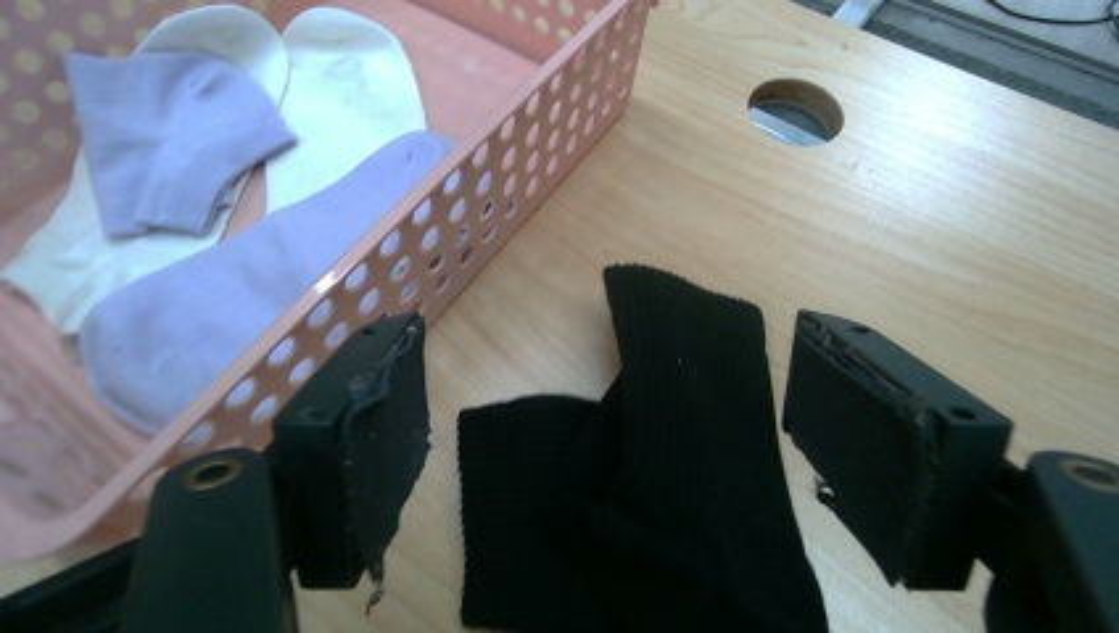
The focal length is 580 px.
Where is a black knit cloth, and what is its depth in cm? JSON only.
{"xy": [632, 534], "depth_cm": 16.0}
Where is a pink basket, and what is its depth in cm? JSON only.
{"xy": [550, 98], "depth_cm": 21.1}
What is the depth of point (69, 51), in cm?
24.8
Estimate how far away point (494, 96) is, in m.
0.30
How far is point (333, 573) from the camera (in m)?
0.07
